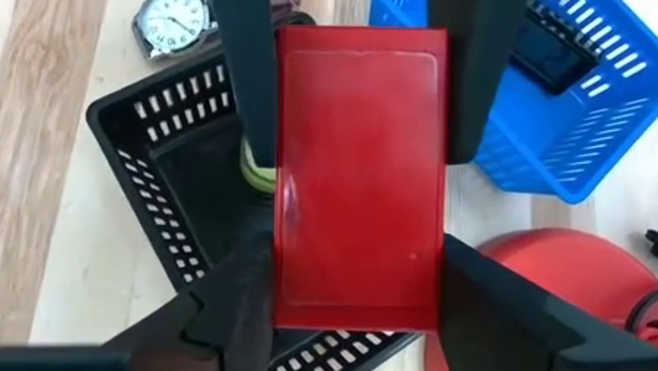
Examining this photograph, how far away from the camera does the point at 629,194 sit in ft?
1.003

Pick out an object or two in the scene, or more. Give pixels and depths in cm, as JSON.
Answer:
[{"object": "black tray", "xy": [169, 162], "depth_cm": 24.9}, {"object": "small clock", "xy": [165, 15], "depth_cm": 25.7}, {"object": "red block", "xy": [361, 177], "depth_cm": 9.5}]

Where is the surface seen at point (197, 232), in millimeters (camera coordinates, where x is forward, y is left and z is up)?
(246, 69, -25)

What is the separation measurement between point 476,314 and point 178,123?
0.202 m

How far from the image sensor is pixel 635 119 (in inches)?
10.08

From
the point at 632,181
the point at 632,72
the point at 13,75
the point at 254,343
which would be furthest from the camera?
the point at 632,181

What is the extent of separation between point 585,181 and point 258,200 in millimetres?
165

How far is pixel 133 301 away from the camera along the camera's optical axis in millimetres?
234

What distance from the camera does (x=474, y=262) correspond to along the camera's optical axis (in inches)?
3.53

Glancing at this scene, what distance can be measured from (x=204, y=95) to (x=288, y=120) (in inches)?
6.02

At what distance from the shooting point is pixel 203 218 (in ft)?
0.812

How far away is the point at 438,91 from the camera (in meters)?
0.094

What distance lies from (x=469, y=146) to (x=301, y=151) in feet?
0.109

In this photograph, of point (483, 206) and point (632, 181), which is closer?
point (483, 206)

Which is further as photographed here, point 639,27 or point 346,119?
point 639,27

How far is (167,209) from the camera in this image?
23.0 centimetres

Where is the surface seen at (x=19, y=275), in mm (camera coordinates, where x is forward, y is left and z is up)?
(226, 151, -44)

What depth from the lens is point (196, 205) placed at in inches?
9.77
